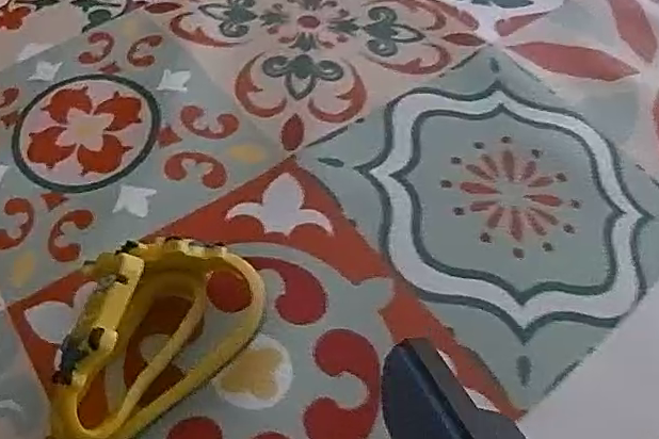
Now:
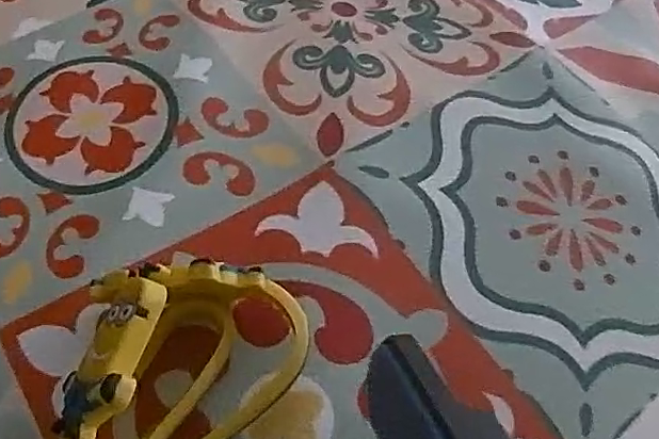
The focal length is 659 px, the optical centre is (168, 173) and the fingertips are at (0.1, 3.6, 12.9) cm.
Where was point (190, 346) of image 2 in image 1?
[169, 313]
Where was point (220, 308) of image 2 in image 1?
[193, 280]
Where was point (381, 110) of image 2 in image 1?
[339, 109]
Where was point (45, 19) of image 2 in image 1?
[45, 44]
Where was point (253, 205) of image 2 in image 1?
[224, 195]
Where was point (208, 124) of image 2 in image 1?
[186, 128]
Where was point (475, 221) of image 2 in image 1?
[421, 201]
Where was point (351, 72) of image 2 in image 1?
[313, 78]
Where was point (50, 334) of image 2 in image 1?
[52, 308]
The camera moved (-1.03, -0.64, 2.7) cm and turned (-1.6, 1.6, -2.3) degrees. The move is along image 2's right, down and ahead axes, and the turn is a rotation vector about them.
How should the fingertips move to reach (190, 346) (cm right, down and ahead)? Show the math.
Match in image 1: (169, 313)
Lens distortion: small
Without the rotation = (169, 313) rotated by (1.6, -1.6, 2.3) degrees = (145, 293)
Shift in y = 293 − 346 = -53 px
Pixels from centre = 293 − 173 = 120 px
Depth = (focal length × move down − pixels from centre × move ahead) ÷ shift = (659 × (-0.64) − 120 × 2.7) ÷ (-53) = (-421.76 − 324) ÷ (-53) = -745.76 ÷ (-53) = 14.1 cm
Right of the camera = (x − centre x) × depth ÷ focal length = (190 − 168) × 14.1 ÷ 659 = 0.5 cm
Down from the camera = (y − centre y) × depth ÷ focal length = (346 − 173) × 14.1 ÷ 659 = 3.7 cm
Offset = (right, down, depth) − fingertips = (0.5, 3.7, 14.1) − (0.1, 3.6, 12.9) = (0.4, 0.1, 1.2) cm
Is that point where the fingertips would close? maybe
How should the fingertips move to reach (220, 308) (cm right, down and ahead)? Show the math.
Match in image 1: (193, 280)
Lens distortion: small
Without the rotation = (193, 280) rotated by (1.6, -1.6, 2.3) degrees = (171, 262)
Shift in x = 171 − 220 = -49 px
Pixels from centre = 171 − 168 = 3 px
Depth = (focal length × move right − pixels from centre × move ahead) ÷ shift = (659 × (-1.03) − 3 × 2.7) ÷ (-49) = (-678.77 − 8.1) ÷ (-49) = -686.87 ÷ (-49) = 14.0 cm
Right of the camera = (x − centre x) × depth ÷ focal length = (220 − 168) × 14.0 ÷ 659 = 1.1 cm
Down from the camera = (y − centre y) × depth ÷ focal length = (308 − 173) × 14.0 ÷ 659 = 2.9 cm
Offset = (right, down, depth) − fingertips = (1.1, 2.9, 14.0) − (0.1, 3.6, 12.9) = (1.0, -0.7, 1.1) cm
Is that point where the fingertips would close? maybe
